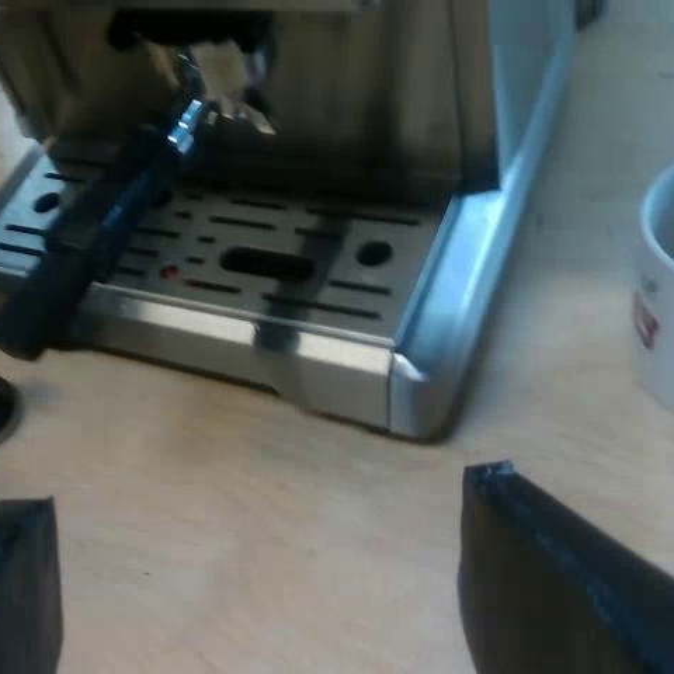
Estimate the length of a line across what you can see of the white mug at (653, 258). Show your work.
Real span: about 10.3 cm
Edge pixels: (653, 181), (653, 395)
Span in pixels = 395 - 181 = 214 px
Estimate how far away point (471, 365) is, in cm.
45.8
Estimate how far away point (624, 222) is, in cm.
48.8
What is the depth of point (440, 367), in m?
0.403
